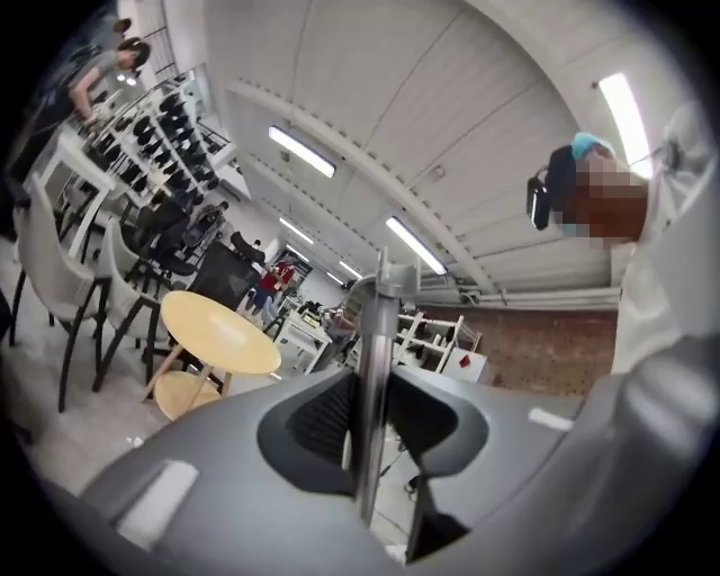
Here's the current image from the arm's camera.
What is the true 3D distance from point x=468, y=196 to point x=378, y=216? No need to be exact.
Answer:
1.6 m
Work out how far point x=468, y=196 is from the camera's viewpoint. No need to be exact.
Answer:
1.6 m
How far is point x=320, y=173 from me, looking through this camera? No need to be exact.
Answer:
2.6 m
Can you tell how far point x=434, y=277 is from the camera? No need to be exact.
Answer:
3.3 m
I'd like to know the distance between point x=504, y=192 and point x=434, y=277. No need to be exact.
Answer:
2.1 m
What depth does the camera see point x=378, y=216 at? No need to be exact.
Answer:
2.8 m
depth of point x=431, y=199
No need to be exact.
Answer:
2.0 m
